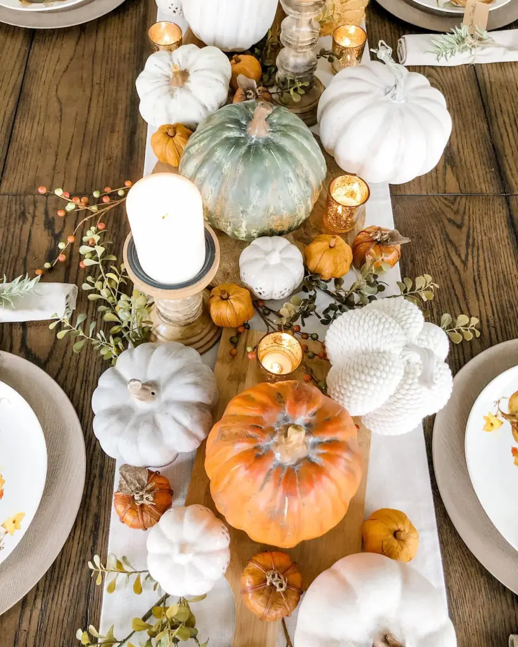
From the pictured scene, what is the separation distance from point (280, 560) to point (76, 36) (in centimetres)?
136

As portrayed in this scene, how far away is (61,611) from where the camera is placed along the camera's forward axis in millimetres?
697

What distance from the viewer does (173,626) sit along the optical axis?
62cm

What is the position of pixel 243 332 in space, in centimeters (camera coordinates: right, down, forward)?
(-3, 1, 81)

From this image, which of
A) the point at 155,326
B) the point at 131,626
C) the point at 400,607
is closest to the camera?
the point at 400,607

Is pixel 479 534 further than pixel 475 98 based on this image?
No

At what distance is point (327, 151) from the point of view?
987mm

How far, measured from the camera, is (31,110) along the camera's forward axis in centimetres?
117

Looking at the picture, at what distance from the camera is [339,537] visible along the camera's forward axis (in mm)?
687

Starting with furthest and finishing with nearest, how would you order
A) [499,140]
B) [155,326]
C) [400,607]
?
[499,140] → [155,326] → [400,607]

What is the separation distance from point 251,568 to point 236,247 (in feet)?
1.78

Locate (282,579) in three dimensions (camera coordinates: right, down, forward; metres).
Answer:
(0.03, 0.33, 0.62)

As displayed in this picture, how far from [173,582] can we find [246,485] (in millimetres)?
156

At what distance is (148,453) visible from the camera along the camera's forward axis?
66cm

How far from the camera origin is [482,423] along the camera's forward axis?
30.5 inches

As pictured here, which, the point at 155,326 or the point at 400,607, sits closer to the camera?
the point at 400,607

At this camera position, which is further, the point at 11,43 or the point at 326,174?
the point at 11,43

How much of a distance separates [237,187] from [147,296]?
0.24 m

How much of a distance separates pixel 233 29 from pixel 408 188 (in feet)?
1.69

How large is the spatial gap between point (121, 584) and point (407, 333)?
545mm

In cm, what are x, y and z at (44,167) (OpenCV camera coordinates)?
(-49, -35, 109)

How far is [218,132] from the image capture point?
796 millimetres

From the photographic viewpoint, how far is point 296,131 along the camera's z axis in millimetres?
806
